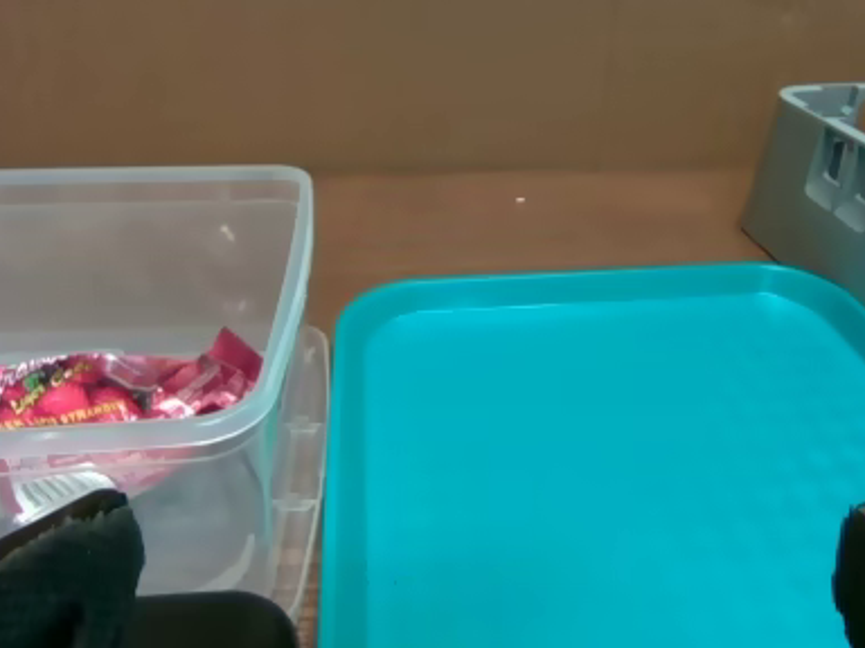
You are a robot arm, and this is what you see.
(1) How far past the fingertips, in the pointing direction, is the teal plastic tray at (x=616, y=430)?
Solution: 0.213 m
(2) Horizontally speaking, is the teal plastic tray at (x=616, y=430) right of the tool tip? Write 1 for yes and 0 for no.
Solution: 1
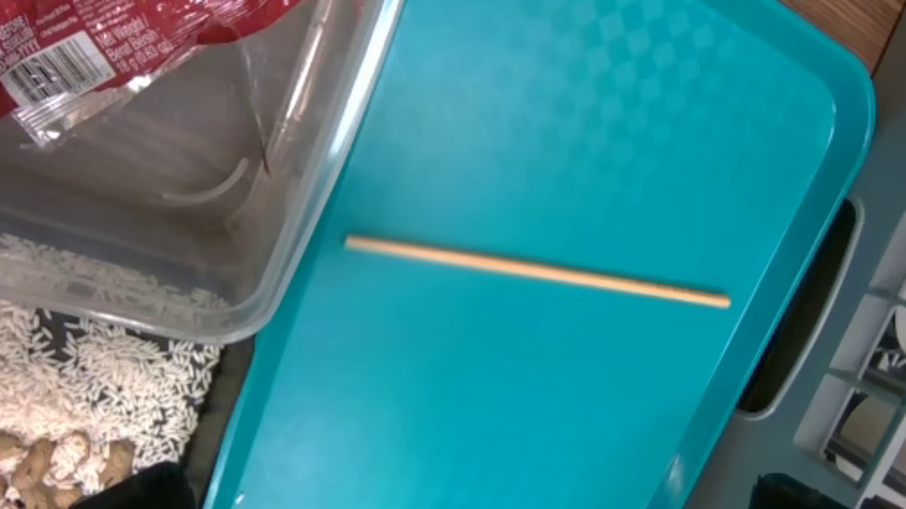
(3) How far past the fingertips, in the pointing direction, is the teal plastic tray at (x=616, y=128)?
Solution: 0.248 m
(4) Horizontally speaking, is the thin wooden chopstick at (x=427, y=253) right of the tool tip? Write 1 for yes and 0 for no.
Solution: 0
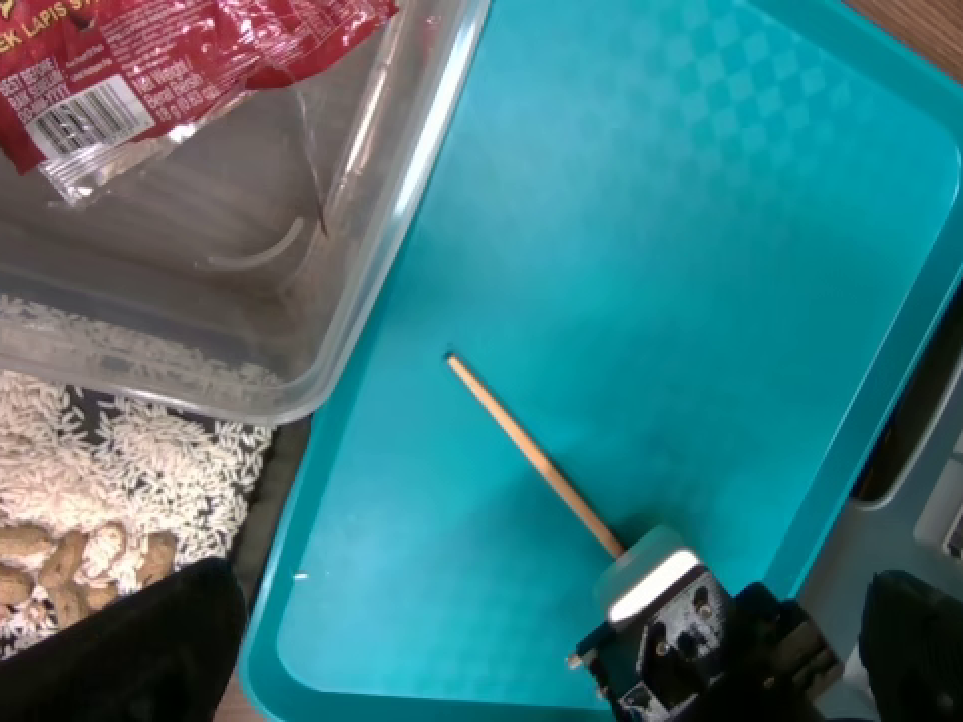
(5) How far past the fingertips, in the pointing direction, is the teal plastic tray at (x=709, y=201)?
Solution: 0.246 m
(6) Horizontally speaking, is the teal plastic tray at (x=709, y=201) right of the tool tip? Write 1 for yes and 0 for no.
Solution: 1
